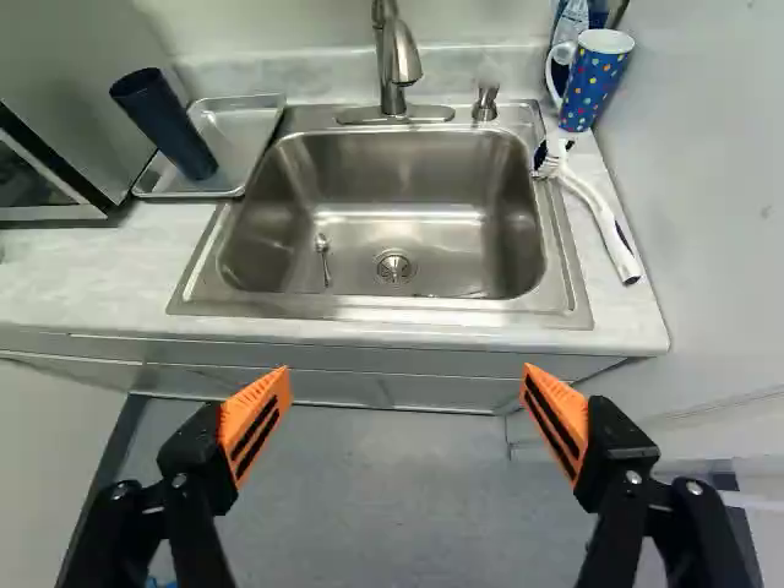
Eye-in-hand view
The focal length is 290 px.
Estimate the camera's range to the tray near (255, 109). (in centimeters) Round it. 69 cm
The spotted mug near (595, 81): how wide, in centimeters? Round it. 14 cm
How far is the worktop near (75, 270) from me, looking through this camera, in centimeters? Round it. 50 cm
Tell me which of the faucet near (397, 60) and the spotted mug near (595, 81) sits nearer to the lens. The faucet
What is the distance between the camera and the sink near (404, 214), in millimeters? 773 mm
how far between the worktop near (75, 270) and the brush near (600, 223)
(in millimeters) 891 mm
